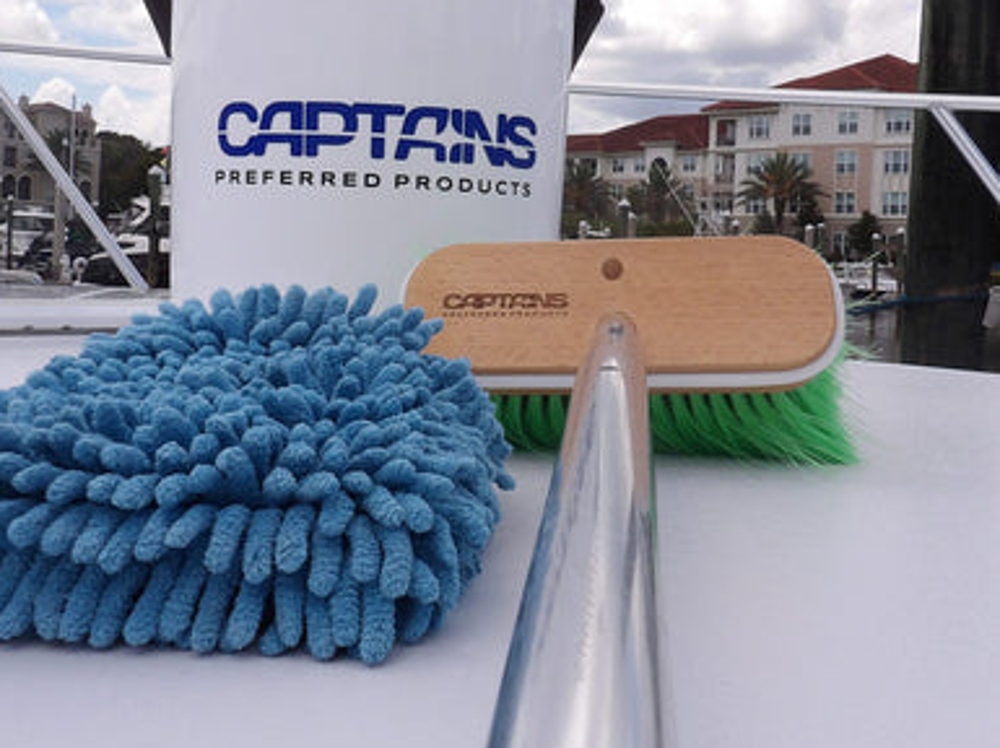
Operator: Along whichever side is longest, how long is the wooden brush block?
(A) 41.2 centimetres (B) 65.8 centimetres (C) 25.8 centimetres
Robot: (C) 25.8 centimetres
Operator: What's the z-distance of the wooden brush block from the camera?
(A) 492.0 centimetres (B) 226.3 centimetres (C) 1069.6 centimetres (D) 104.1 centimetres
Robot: (D) 104.1 centimetres
